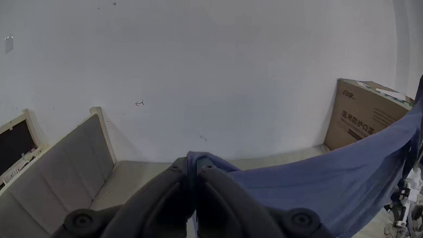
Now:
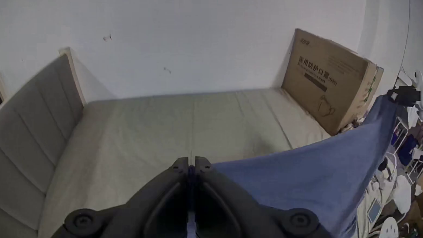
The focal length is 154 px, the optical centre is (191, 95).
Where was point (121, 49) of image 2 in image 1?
[154, 115]
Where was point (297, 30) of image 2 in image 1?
[339, 80]
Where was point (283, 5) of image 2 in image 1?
[323, 56]
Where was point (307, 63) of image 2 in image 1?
[351, 118]
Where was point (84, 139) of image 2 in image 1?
[111, 202]
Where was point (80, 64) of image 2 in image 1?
[111, 124]
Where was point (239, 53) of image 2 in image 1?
[280, 116]
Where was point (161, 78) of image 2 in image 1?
[196, 145]
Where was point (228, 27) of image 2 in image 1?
[268, 90]
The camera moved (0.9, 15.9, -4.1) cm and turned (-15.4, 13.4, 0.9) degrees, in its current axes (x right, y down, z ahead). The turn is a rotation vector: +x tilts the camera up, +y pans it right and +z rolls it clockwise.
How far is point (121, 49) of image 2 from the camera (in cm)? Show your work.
In image 1: (154, 115)
Lens distortion: too large to triangulate
Depth by eye ~ 78.3 cm
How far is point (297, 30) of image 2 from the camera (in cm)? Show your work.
In image 1: (339, 80)
Lens distortion: too large to triangulate
Depth by eye ~ 90.2 cm
